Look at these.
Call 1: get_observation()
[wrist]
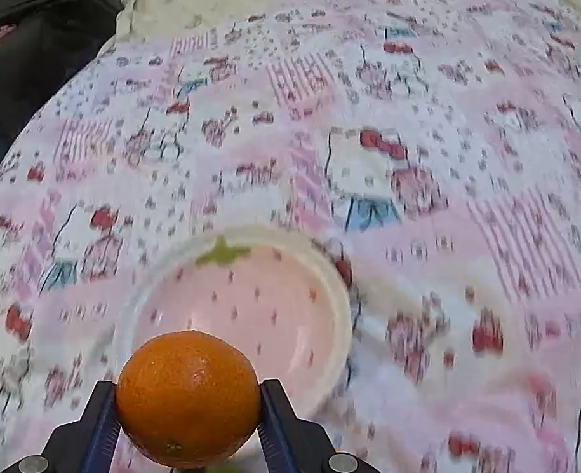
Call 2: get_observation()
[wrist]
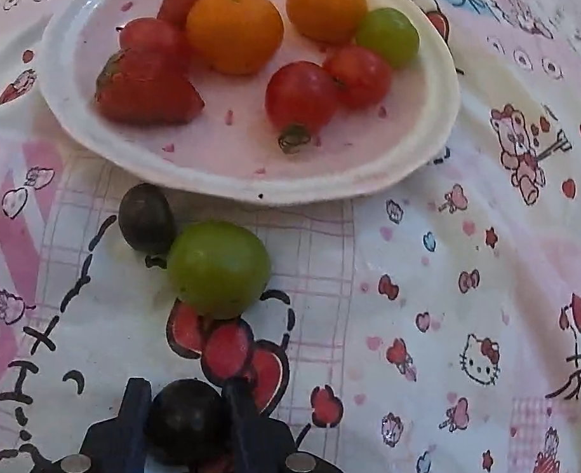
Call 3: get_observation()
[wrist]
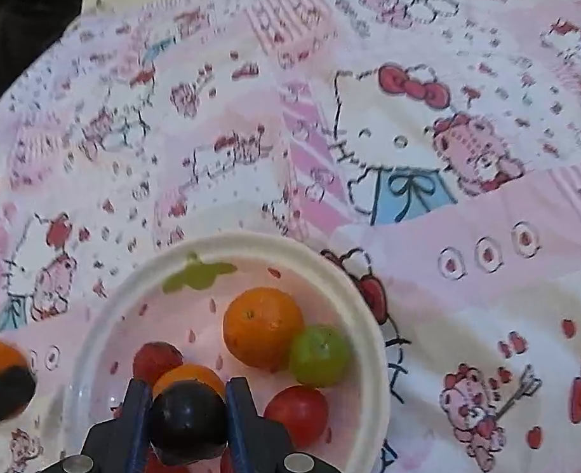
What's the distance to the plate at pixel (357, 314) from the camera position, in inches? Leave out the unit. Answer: 7.5
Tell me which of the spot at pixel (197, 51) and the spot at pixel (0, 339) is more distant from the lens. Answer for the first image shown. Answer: spot at pixel (197, 51)
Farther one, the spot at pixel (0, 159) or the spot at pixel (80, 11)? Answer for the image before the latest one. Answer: spot at pixel (80, 11)
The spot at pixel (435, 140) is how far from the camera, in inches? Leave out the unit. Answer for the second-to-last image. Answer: 5.9
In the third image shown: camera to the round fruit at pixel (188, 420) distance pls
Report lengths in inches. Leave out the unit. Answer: 3.7
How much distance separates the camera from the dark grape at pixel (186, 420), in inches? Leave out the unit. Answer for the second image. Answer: 3.7
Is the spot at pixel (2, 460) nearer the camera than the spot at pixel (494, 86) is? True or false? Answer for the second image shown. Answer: true
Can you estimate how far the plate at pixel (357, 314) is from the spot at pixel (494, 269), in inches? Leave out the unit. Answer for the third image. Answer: 3.0
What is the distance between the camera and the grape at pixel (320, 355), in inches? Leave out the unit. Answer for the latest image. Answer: 7.0
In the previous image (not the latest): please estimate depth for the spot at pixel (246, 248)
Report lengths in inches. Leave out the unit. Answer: 4.8
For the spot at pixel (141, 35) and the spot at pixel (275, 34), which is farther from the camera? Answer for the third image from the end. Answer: spot at pixel (141, 35)
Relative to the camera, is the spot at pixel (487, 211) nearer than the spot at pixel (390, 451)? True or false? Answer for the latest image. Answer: false
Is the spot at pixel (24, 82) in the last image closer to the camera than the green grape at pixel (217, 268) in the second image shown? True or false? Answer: false
